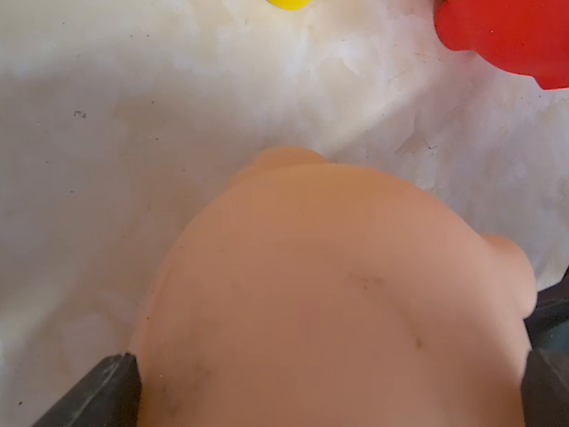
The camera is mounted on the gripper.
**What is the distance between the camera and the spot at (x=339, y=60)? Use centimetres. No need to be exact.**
About 20 centimetres.

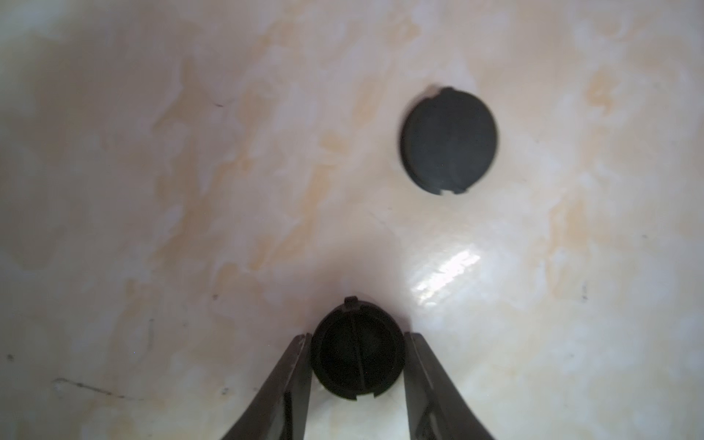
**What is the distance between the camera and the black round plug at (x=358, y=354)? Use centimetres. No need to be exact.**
About 10 centimetres.

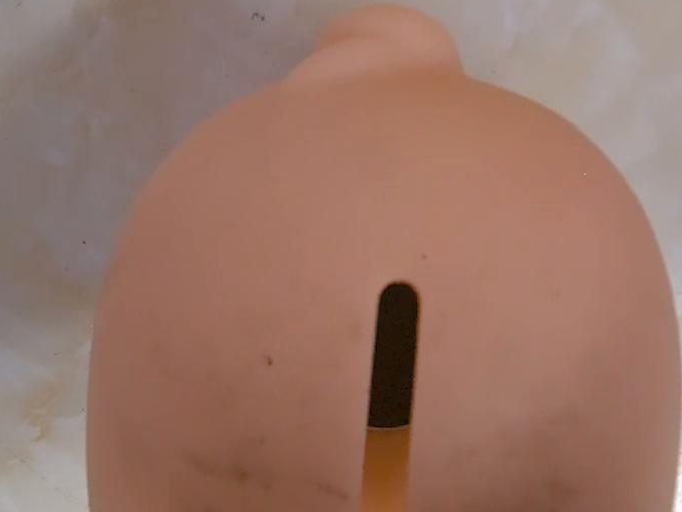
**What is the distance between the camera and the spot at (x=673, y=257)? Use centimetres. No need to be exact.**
About 17 centimetres.

